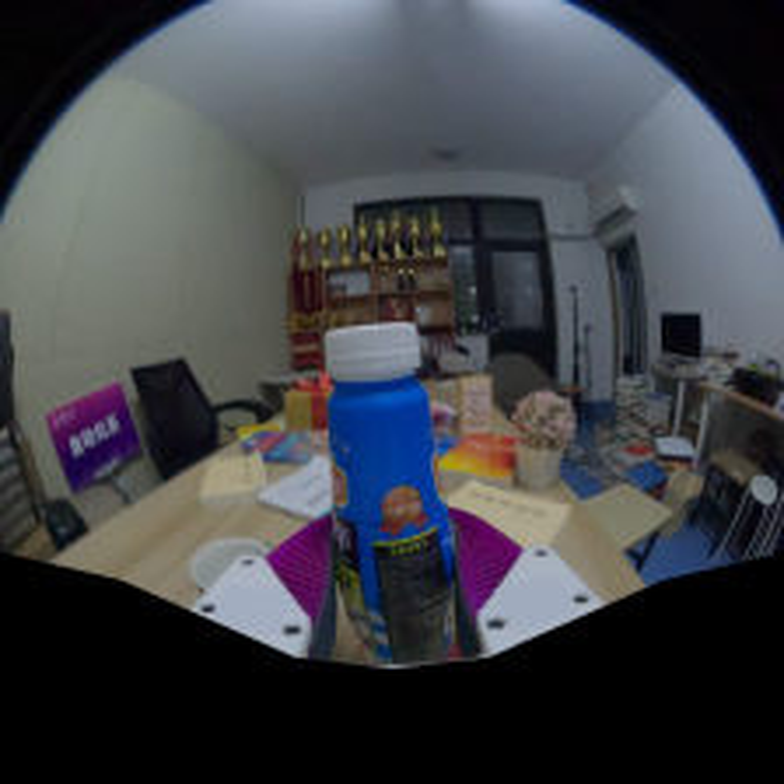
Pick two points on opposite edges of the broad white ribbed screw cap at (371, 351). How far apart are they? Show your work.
Real span ≈ 1.8 cm
Edges: (371, 323), (371, 379)
Span in the image = 379 − 323 = 56 px
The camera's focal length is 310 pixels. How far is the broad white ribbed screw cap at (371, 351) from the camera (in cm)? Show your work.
Depth = focal length × real span ÷ span in the image = 310 × 1.8 ÷ 56 = 10.0 cm
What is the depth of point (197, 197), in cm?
156.6
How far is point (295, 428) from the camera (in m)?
0.852
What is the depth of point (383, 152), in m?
2.527
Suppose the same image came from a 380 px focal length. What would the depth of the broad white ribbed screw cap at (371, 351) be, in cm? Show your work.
Depth = focal length × real span ÷ span in the image = 380 × 1.8 ÷ 56 = 12.2 cm
